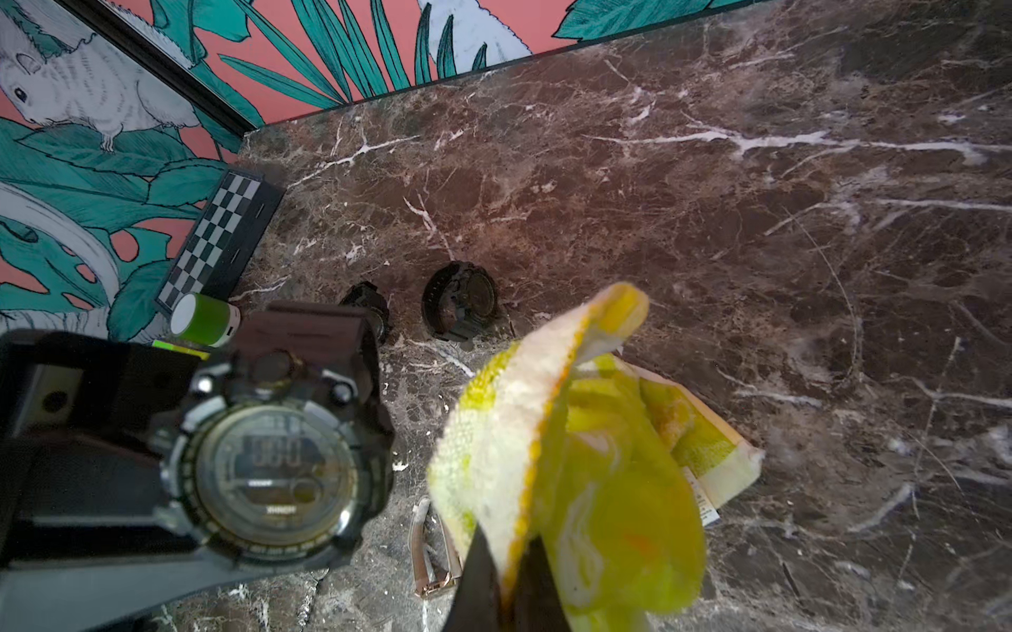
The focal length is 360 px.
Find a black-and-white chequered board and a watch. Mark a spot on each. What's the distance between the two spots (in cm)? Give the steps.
Black-and-white chequered board: at (237, 214), depth ≈ 53.5 cm
Watch: at (458, 297), depth ≈ 31.0 cm
Offset in the image plane ≈ 38.5 cm
Depth offset = 53.5 - 31.0 = 22.5 cm
Straight-line distance = sqrt(offset in the image plane^2 + depth offset^2) = sqrt(38.5^2 + 22.5^2) = 44.6 cm
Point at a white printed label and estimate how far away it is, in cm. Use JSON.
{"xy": [711, 514], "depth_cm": 23.5}
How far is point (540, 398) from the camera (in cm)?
8.2
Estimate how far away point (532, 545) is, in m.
0.078
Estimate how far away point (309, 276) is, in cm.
48.3
